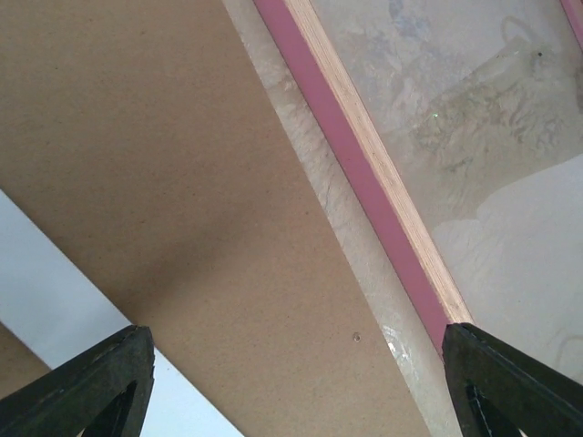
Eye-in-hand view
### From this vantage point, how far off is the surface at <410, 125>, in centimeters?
21.3 cm

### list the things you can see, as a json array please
["brown board", "white strip", "wooden strip with a pink side", "clear shiny patch", "pale surface", "black gripper fingers"]

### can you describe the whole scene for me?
a brown board with a white strip across it lies on a pale, worn surface. next to it is a long wooden strip with a pinkish side, and there's a patch of something clear and shiny beyond that. two black gripper fingers poke in from the bottom.

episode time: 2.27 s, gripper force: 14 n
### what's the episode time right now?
the episode time is 2.27 s.

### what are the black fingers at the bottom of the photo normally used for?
they're gripper fingers, used for grabbing and holding things.

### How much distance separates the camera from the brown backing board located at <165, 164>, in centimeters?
14.3 cm

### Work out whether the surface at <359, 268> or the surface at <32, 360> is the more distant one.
the surface at <359, 268>

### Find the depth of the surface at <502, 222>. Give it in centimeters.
23.8 cm

